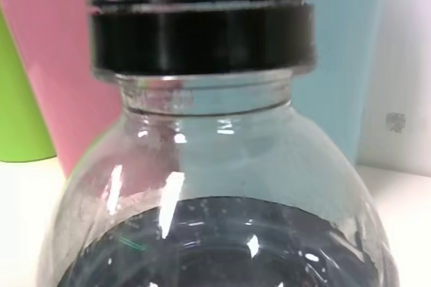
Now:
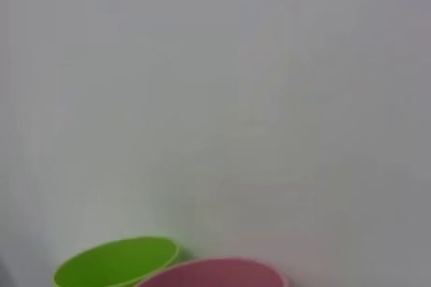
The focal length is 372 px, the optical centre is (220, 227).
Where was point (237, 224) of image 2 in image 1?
out of view
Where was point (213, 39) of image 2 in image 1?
out of view
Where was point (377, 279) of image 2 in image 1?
out of view
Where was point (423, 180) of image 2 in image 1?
out of view
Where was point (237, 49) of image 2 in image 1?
out of view
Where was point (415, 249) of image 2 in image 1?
out of view
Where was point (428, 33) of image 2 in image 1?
out of view
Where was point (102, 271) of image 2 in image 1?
out of view
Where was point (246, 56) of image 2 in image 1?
out of view
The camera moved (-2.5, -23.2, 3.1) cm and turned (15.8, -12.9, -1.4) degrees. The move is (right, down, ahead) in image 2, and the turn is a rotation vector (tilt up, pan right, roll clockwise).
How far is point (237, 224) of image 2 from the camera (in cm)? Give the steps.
Match in image 1: out of view, so can't triangulate
Depth by eye ≈ 43.1 cm
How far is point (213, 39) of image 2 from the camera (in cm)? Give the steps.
Match in image 1: out of view, so can't triangulate
Depth by eye ≈ 36.9 cm
